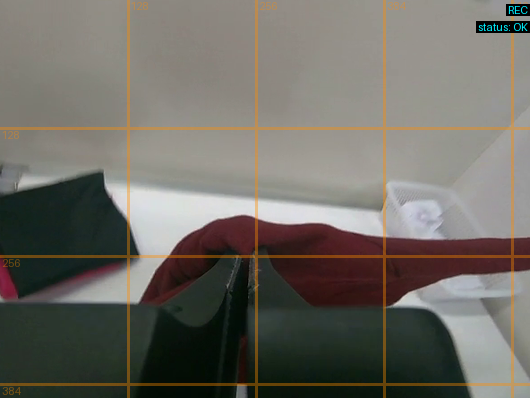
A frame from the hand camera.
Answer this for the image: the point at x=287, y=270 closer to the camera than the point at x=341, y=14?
yep

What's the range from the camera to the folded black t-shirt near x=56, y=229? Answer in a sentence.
It's roughly 595 millimetres from the lens.

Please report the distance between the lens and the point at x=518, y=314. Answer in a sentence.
It's roughly 857 millimetres from the lens.

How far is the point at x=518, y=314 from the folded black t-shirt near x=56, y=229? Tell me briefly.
1040 millimetres

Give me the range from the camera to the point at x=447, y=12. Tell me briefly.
643 millimetres.

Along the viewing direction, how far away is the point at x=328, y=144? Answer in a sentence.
It's roughly 852 millimetres from the lens.

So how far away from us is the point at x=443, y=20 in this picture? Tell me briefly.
Roughly 652 millimetres.

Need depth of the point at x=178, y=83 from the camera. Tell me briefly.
Somewhere near 664 millimetres.

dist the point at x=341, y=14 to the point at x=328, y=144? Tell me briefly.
Estimated: 306 millimetres.

